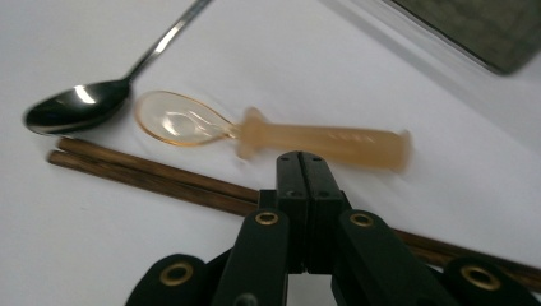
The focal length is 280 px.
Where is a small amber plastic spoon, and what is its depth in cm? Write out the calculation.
Pixel: (175, 117)
Endpoints: (136, 113), (408, 158)
Size in pixels = √((408 - 136)² + (158 - 113)²) = 276 px
True size ≈ 13.9 cm
Depth = focal length · true size / size in pixels = 280 · 13.9 / 276 = 14.1 cm
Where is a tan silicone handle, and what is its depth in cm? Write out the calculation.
Pixel: (374, 149)
Endpoints: (240, 132), (409, 146)
Size in pixels = √((409 - 240)² + (146 - 132)²) = 170 px
True size ≈ 7.8 cm
Depth = focal length · true size / size in pixels = 280 · 7.8 / 170 = 12.8 cm
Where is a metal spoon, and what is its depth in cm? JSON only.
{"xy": [74, 111], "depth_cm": 12.9}
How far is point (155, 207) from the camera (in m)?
0.128
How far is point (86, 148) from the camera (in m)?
0.141
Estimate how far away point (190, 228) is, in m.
0.124
